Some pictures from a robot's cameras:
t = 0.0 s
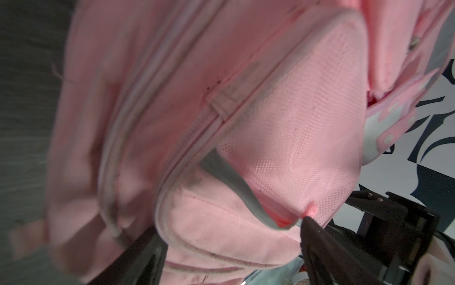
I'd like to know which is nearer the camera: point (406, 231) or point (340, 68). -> Between point (340, 68) and point (406, 231), the nearer to the camera turns out to be point (340, 68).
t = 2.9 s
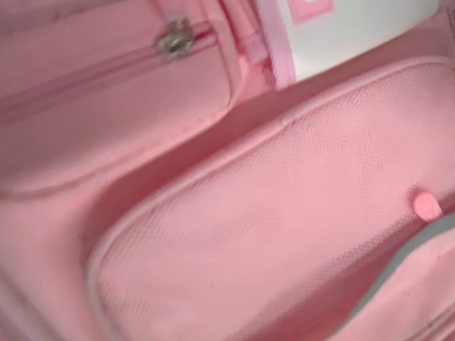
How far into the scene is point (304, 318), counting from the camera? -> The distance between the lens and point (304, 318) is 20 cm.
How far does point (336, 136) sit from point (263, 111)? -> In the real scene, point (263, 111) and point (336, 136) are separated by 4 cm, point to point.
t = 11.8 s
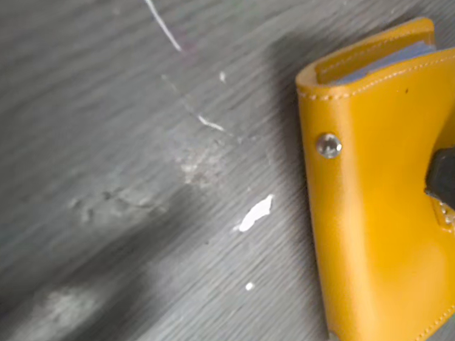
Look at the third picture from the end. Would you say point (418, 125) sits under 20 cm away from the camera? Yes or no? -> No
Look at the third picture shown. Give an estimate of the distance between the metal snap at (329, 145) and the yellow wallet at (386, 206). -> The distance of the metal snap at (329, 145) from the yellow wallet at (386, 206) is about 3 cm.
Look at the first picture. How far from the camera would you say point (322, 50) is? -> The camera sees point (322, 50) at a depth of 7 cm.
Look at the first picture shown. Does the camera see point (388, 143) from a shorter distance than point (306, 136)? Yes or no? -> No
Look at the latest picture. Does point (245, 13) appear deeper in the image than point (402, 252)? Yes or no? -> No
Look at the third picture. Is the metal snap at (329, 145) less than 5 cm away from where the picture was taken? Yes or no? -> No
